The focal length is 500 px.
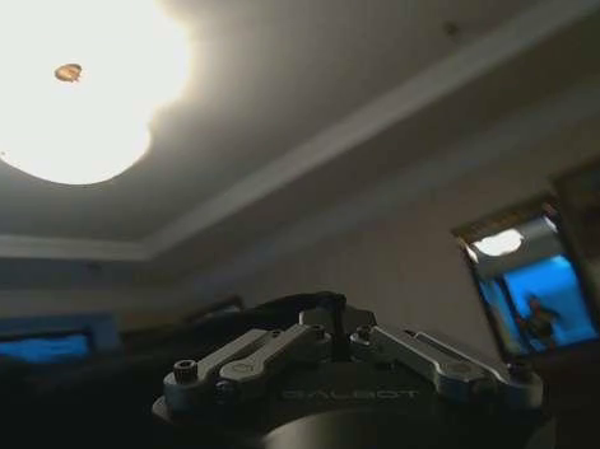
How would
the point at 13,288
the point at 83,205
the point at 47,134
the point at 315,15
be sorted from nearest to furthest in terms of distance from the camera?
the point at 47,134, the point at 315,15, the point at 83,205, the point at 13,288

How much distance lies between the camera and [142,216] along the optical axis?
3.695 m

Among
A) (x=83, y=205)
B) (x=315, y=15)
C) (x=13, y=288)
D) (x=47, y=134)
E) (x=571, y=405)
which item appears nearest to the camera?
(x=47, y=134)

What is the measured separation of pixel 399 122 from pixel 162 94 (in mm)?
1445

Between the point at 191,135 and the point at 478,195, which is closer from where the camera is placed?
the point at 191,135

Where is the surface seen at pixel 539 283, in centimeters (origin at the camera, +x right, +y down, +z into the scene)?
(157.0, 38.4, 324.1)

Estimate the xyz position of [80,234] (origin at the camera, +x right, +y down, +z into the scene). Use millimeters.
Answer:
(-1618, 74, 3713)

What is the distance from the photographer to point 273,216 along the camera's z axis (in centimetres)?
412.9

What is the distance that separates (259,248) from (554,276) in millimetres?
2596

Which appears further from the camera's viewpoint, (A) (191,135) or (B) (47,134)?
(A) (191,135)

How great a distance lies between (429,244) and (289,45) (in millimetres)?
2053

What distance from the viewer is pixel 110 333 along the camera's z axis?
4802mm

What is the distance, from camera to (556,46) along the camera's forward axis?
263.7cm

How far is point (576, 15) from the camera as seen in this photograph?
7.777ft

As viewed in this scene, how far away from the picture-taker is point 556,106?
326.3cm

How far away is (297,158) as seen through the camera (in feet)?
10.891

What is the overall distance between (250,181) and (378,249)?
1.201 metres

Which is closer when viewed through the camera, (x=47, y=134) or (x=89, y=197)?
(x=47, y=134)

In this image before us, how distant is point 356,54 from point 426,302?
203.6cm

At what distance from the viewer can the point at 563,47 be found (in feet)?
8.777

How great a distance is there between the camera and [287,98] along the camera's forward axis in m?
2.682

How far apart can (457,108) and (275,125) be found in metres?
1.156

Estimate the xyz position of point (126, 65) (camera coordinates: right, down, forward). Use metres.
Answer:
(-0.738, -0.680, 2.108)
